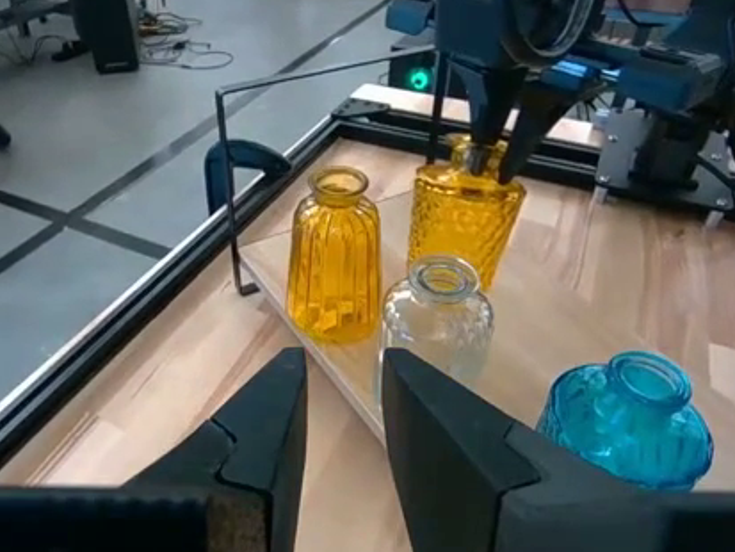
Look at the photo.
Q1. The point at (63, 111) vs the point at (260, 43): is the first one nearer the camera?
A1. yes

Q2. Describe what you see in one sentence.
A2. Several colored and clear glass vases stand on and around a wooden board on a wood-topped table, with black gripper fingers in the foreground and another robot arm reaching toward one of the vases.

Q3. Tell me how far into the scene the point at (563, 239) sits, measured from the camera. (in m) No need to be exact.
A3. 0.6

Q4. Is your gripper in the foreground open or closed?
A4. Your gripper is open.

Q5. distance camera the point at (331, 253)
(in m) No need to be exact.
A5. 0.4

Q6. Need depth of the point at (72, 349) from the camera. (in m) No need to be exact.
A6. 0.4

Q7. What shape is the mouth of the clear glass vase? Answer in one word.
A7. Round

